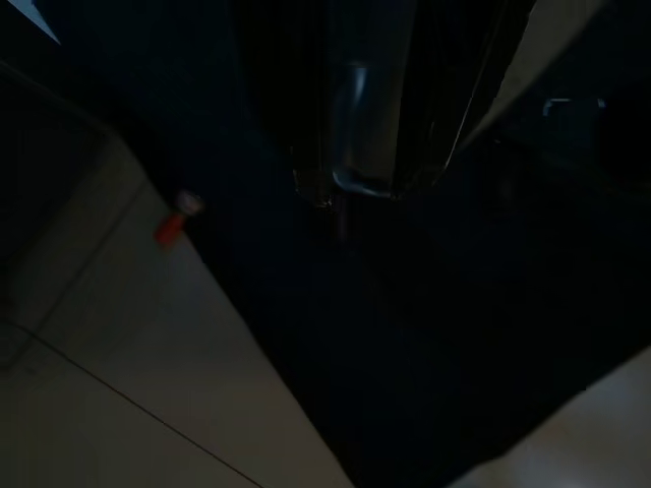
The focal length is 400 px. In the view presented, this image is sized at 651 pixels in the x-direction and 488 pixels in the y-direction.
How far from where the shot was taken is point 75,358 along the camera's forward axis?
0.62 meters

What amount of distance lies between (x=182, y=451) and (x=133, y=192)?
412 mm

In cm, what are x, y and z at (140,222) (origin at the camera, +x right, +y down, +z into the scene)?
(-28.6, -4.5, 62.2)

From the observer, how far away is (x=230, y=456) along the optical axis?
63.6cm

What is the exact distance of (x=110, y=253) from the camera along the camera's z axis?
0.62 m

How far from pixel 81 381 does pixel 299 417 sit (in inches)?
13.50

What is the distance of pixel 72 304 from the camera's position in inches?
24.57

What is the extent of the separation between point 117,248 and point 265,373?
0.30 metres

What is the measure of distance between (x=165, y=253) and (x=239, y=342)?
0.18 m

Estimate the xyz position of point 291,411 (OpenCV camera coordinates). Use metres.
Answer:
(-0.056, 0.254, 0.640)

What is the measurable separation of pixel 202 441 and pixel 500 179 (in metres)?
0.63

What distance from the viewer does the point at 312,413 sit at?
2.102ft

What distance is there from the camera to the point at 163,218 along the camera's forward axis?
625 mm

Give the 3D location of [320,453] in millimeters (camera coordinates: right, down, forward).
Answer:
(-9, 324, 643)

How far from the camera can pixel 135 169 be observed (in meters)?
0.62

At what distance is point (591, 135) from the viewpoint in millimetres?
638

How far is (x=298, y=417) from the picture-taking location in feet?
2.10

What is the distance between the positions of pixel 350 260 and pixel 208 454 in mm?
379
